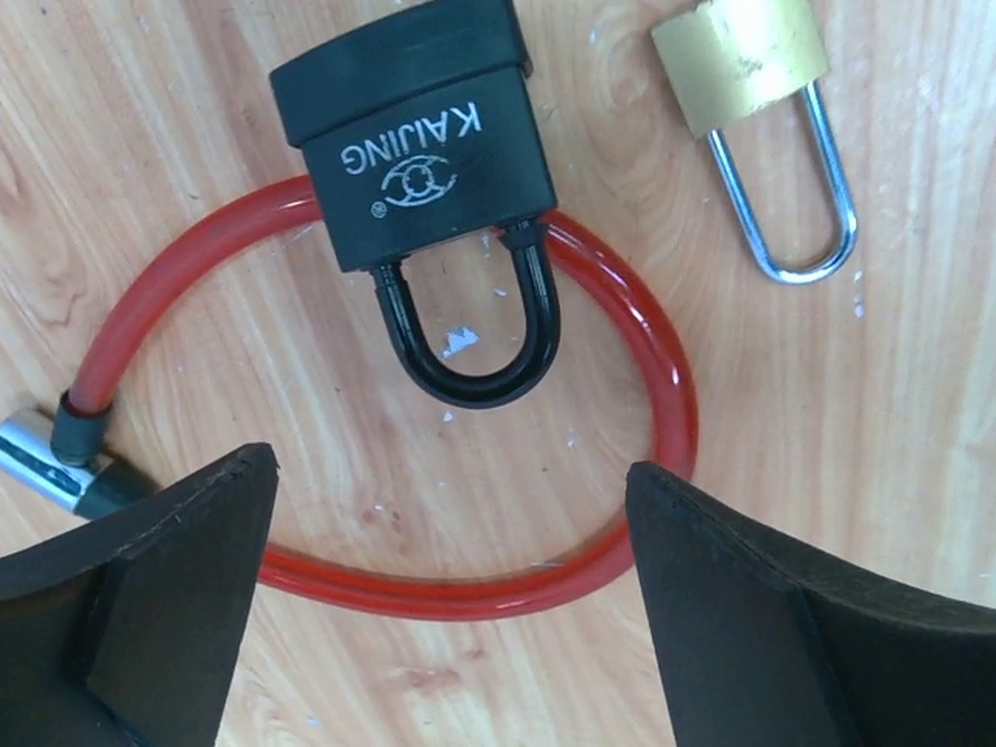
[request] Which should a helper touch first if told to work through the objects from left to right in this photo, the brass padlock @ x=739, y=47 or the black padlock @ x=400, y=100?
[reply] the black padlock
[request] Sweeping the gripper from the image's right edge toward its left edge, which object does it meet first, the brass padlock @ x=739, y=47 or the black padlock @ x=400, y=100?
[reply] the brass padlock
